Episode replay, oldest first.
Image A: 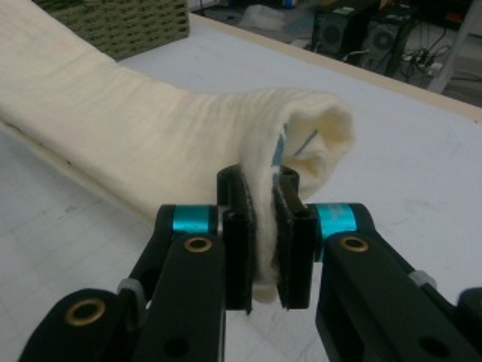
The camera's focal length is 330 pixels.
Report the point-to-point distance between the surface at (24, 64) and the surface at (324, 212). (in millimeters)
184
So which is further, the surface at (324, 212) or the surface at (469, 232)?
surface at (469, 232)
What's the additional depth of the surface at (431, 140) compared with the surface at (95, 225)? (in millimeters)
85
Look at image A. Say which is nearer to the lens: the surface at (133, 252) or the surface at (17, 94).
surface at (17, 94)
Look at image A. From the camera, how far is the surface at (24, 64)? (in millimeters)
175
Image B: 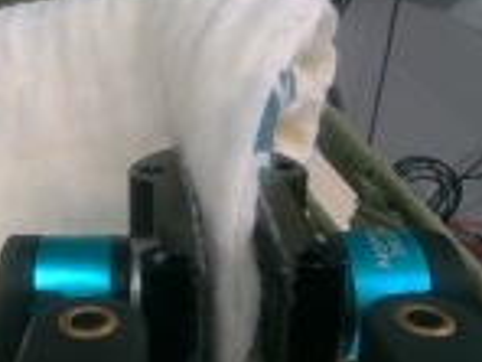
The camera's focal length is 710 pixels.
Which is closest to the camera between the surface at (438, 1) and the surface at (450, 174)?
surface at (450, 174)
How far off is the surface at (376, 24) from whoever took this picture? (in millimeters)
2133
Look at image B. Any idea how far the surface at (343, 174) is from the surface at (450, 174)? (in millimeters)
1361
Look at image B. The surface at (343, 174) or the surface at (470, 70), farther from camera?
surface at (470, 70)
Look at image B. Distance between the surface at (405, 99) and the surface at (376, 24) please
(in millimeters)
365
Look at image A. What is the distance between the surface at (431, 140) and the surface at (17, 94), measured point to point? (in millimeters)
330
